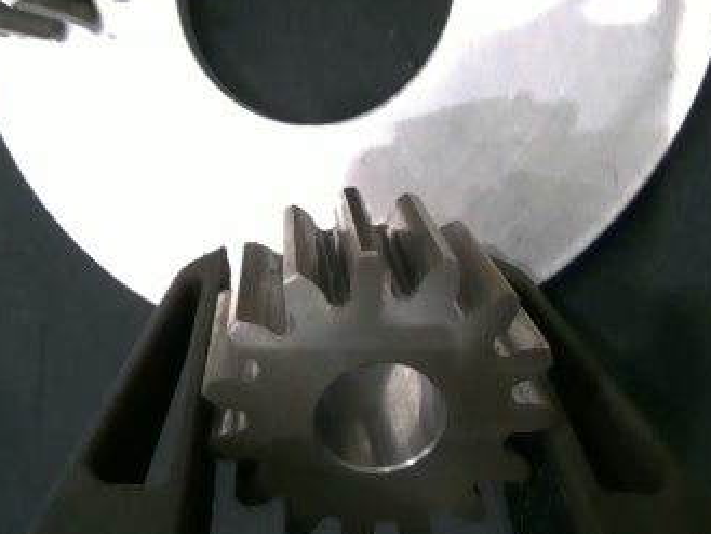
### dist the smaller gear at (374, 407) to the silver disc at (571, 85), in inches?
2.9 inches.

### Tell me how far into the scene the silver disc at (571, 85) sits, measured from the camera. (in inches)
5.1 inches.

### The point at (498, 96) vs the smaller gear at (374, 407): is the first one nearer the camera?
No.

